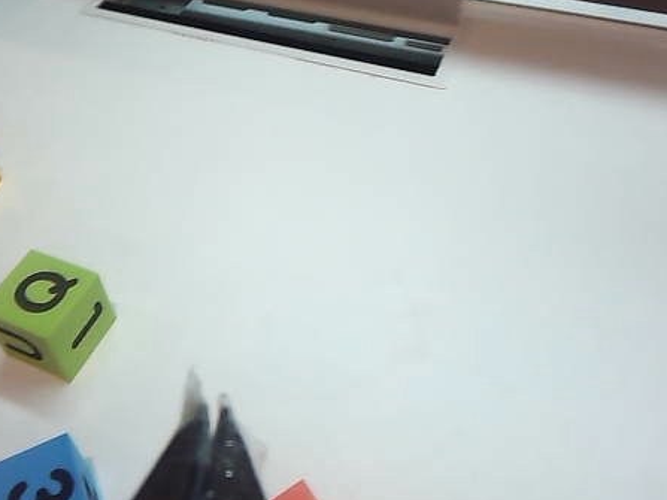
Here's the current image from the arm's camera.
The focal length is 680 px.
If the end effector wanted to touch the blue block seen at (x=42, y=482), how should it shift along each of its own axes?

0.105 m left; 0.222 m down; 0.133 m forward

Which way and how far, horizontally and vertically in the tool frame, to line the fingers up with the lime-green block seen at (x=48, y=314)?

0.127 m left; 0.203 m down

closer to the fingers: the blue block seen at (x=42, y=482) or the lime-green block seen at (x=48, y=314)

blue block

